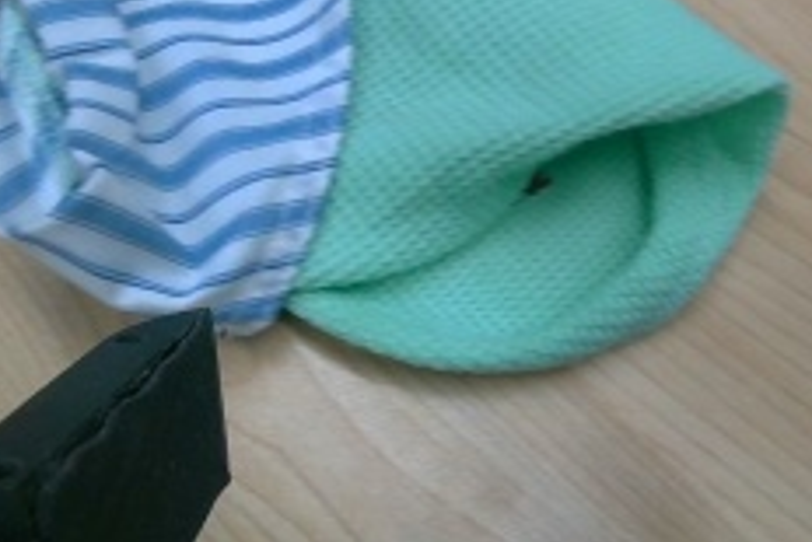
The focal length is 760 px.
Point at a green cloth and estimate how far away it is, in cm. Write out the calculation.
Location: (547, 82)
Edges: (350, 105), (766, 159)
Size in pixels = sqrt((766 - 350)^2 + (159 - 105)^2) = 419 px
Actual size ≈ 8.7 cm
Depth = focal length * actual size / size in pixels = 760 * 8.7 / 419 = 15.8 cm
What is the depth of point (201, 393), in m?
0.087
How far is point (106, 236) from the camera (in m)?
0.124
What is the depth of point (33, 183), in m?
0.123
